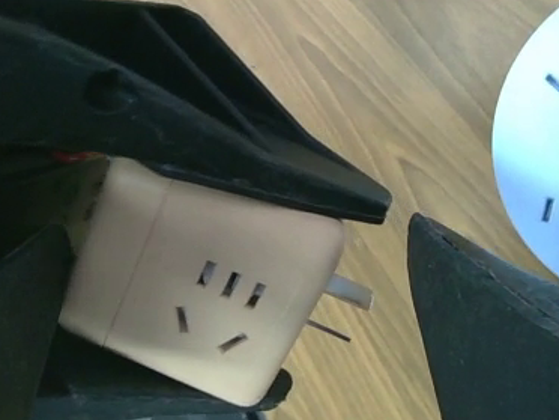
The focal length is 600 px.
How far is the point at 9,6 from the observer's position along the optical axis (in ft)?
0.311

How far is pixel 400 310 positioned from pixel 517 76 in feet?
0.416

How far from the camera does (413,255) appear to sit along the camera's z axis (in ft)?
0.475

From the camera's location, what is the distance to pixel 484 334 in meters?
0.102

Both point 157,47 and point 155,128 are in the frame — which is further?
point 157,47

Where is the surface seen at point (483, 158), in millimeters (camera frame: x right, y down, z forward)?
(82, -21, 242)

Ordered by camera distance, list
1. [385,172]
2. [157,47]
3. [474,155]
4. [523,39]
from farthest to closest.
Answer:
[385,172] > [474,155] > [523,39] > [157,47]

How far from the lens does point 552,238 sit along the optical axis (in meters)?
0.189

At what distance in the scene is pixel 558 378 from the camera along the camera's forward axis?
78mm

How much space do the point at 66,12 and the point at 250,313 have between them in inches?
3.15

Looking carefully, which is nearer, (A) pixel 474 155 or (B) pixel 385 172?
(A) pixel 474 155

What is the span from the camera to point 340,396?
31.8cm

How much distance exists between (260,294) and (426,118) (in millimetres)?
151

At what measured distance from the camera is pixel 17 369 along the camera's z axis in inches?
4.67

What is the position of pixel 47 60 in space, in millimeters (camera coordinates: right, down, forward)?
(-39, -25, 96)

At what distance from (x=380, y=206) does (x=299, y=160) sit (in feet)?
0.078

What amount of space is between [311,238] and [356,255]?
167 millimetres

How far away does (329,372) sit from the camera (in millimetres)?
323

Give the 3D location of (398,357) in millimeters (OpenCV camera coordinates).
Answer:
(55, 68, 285)

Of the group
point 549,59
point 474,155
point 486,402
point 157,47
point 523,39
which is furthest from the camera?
point 474,155

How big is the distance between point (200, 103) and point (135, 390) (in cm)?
7.2

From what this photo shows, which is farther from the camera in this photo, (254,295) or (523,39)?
(523,39)

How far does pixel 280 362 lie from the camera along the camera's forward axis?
0.154 m
